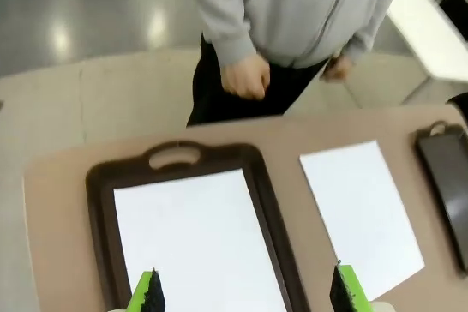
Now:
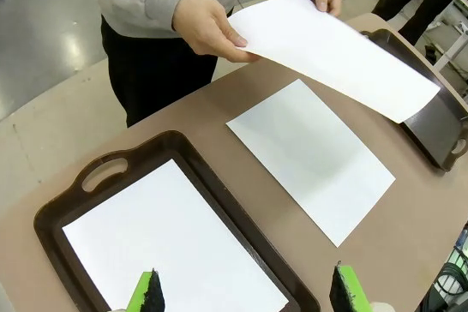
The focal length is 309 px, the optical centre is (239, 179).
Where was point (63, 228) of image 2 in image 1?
[114, 191]
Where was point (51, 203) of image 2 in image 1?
[112, 162]
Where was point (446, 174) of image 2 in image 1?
[467, 278]
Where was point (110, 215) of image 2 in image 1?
[164, 197]
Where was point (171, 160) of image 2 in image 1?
[240, 170]
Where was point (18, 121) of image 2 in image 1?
[86, 70]
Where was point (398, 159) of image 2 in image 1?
[432, 249]
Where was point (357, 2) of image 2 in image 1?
[435, 86]
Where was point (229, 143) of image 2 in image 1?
[296, 177]
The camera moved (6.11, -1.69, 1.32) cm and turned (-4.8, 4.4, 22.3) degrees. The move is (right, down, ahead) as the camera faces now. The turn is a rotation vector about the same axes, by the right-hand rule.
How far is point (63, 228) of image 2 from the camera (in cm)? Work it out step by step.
Match in image 1: (114, 191)
Lens distortion: too large to triangulate
Estimated depth ≈ 42.6 cm
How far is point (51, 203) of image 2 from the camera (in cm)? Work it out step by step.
Match in image 1: (112, 162)
Lens distortion: too large to triangulate
Estimated depth ≈ 42.0 cm
